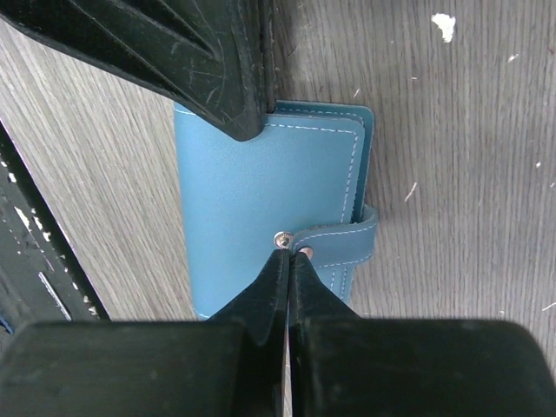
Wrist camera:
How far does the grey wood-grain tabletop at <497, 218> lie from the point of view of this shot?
approximately 15.9 cm

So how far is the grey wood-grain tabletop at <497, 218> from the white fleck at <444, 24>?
approximately 8.4 cm

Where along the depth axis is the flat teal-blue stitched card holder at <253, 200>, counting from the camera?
approximately 14.8 cm

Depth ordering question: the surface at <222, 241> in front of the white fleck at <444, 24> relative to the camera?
no

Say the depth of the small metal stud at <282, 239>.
approximately 15.3 cm

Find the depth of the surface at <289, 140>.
approximately 13.6 cm

